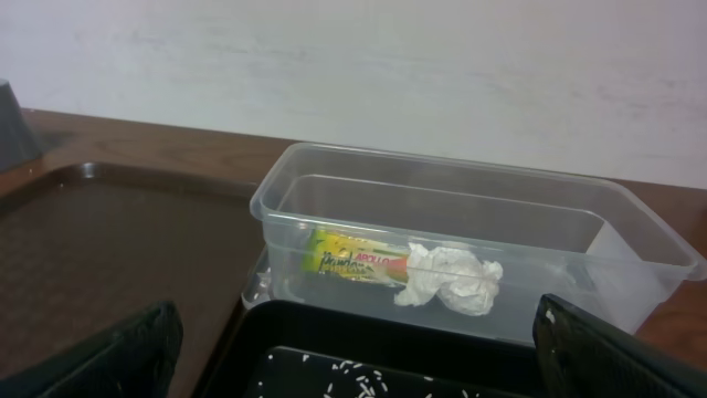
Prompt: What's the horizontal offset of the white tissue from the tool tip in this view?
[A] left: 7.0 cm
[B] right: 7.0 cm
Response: [B]

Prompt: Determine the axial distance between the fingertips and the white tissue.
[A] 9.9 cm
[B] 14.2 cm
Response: [B]

